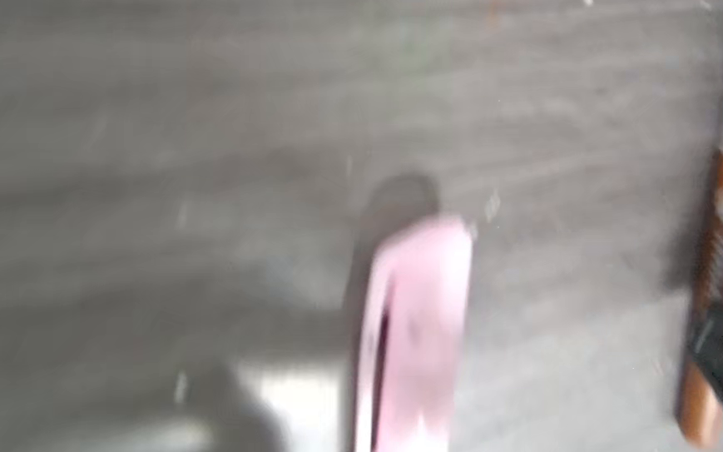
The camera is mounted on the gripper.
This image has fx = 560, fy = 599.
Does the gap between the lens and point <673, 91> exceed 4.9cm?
Yep.

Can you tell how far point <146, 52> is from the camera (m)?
Approx. 0.075m.

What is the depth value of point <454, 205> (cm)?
Approx. 10.1cm.

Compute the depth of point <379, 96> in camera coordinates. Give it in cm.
Approx. 8.9cm.

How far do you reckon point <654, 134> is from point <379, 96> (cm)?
Approx. 6.7cm.

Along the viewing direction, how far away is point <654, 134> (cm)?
Approx. 11.5cm.

